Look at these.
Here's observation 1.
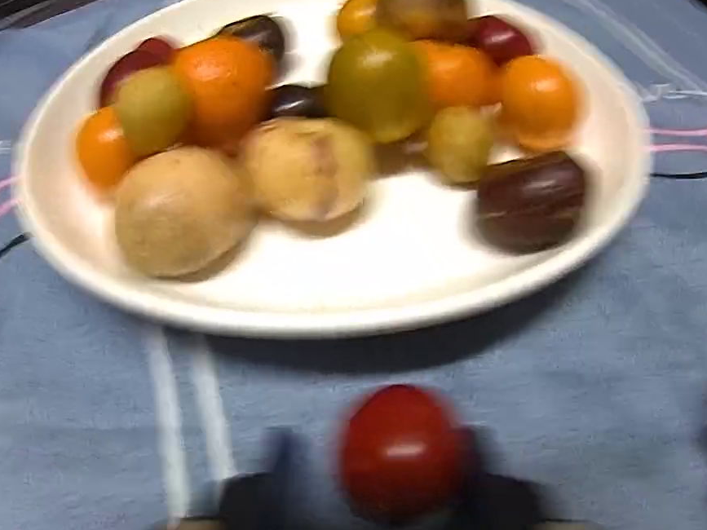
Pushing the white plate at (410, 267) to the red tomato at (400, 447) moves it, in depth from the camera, closer
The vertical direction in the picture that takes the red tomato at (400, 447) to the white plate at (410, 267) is up.
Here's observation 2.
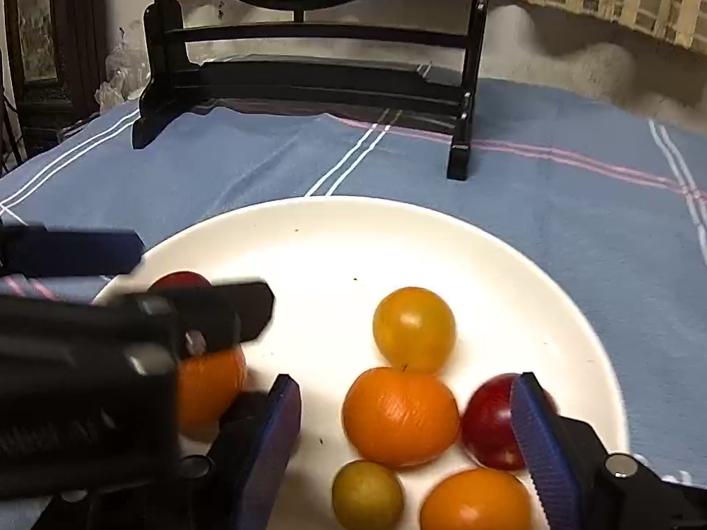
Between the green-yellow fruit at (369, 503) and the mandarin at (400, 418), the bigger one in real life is the mandarin.
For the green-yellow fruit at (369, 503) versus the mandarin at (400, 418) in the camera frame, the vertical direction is down.
